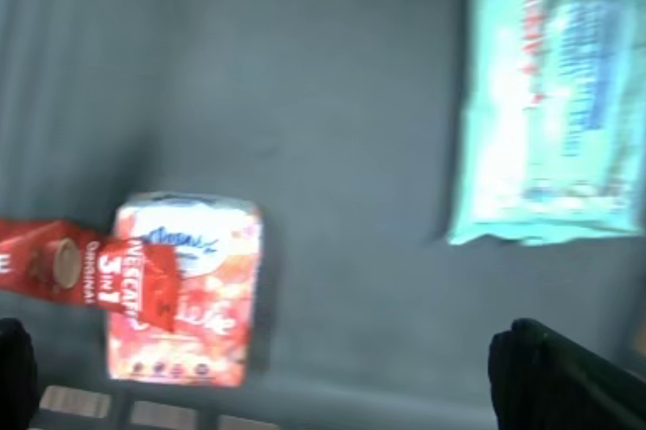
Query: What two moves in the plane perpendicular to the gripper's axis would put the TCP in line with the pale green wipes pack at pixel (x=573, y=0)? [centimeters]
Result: Right by 11.0 cm, up by 3.5 cm.
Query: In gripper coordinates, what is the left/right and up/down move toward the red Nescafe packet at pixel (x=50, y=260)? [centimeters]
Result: Left by 8.6 cm, down by 6.0 cm.
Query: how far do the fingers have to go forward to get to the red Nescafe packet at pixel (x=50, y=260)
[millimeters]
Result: ~104 mm.
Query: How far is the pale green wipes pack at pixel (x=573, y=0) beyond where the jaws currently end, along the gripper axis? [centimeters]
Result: ~13.3 cm.
